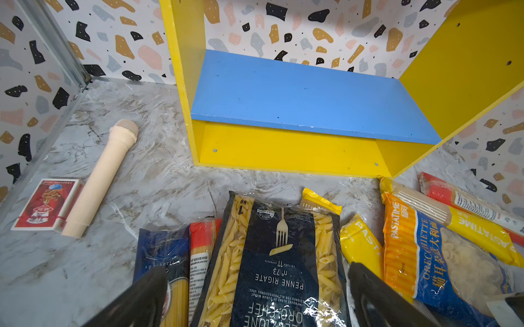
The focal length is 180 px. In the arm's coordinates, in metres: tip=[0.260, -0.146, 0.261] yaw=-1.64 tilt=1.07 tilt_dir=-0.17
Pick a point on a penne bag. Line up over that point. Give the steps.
Penne bag: pixel (275, 282)
Spot straight below the gripper: (233, 297)
Gap right in the picture ~ 0.056 m
Gap up in the picture ~ 0.015 m
Picture right, in the arm's axes = (cos(yaw), sin(yaw)) = (cos(-1.64), sin(-1.64)) = (-0.069, -0.998)
Picture up, in the arm's axes = (-sin(yaw), cos(yaw)) = (0.998, -0.069)
Move = gap right * picture right + gap up * picture up = 0.056 * (-0.069, -0.998) + 0.015 * (0.998, -0.069) = (0.011, -0.057) m
New position = tip + move = (0.260, -0.146) + (0.011, -0.057) = (0.271, -0.203) m
Length of the move = sqrt(0.011**2 + (-0.057)**2) = 0.058 m
Lined up to begin with (within 0.02 m)? 0.058 >= 0.02, so no
